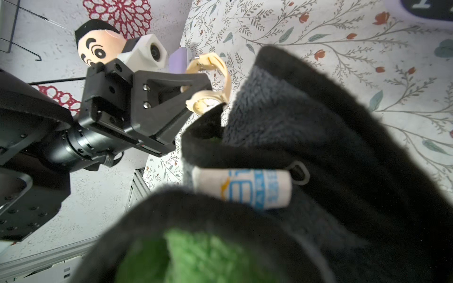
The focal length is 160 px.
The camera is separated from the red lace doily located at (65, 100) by 44 centimeters.
